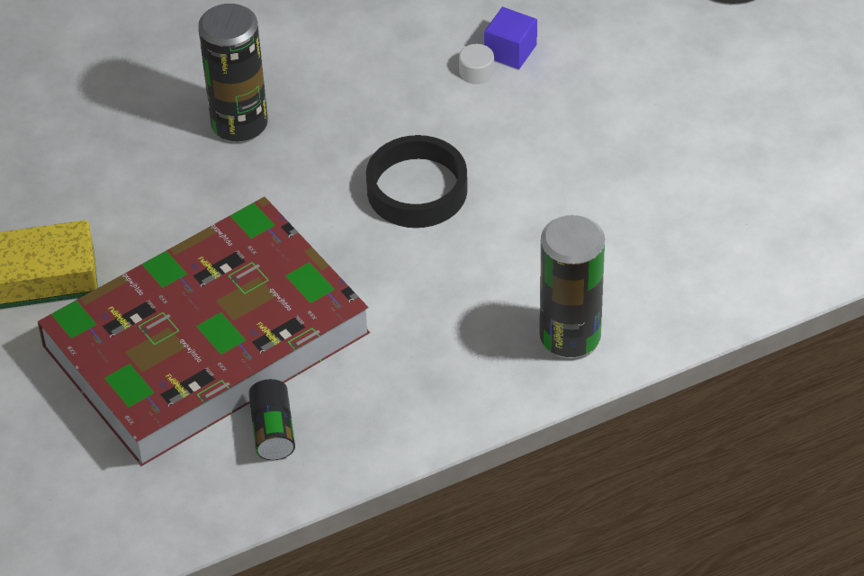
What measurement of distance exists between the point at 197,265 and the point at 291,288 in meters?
0.09

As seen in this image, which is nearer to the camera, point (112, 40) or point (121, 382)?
point (121, 382)

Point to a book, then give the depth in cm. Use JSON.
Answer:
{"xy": [202, 328], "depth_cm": 222.1}

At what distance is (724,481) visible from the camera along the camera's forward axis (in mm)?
3033

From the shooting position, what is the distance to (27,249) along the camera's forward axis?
2.28 m

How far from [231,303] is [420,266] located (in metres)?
0.18

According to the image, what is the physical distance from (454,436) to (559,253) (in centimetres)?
18.2

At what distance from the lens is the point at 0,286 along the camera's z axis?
226.2 centimetres

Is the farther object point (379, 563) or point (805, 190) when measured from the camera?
point (379, 563)

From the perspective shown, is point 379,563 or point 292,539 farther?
point 379,563

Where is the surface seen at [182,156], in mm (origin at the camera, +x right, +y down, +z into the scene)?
(-230, -121, 2397)

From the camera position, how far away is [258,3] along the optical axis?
2522mm

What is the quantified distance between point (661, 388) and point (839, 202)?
0.26 meters

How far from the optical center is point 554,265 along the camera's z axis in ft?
7.03

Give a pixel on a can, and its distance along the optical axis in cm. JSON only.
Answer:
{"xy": [571, 285], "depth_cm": 215.6}

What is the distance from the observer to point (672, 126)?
2406mm

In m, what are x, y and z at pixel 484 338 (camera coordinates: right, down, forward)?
(0.046, 0.044, 2.252)

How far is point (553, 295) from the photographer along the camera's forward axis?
85.63 inches

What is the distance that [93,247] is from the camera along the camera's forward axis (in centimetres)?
231.7
